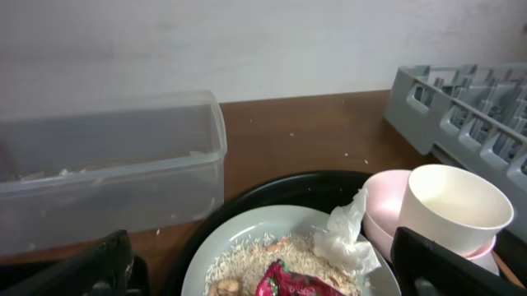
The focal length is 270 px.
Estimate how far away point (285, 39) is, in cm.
57.2
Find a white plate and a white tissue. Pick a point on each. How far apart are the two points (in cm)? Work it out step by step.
White plate: at (278, 220), depth ≈ 30.3 cm
White tissue: at (348, 253), depth ≈ 23.6 cm
Gap across the image ≈ 5.9 cm
Depth gap = 30.3 - 23.6 = 6.7 cm
Straight-line distance = √(gap across the image² + depth gap²) = √(5.9² + 6.7²) = 8.9 cm
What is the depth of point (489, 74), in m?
0.545
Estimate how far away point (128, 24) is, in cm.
49.9
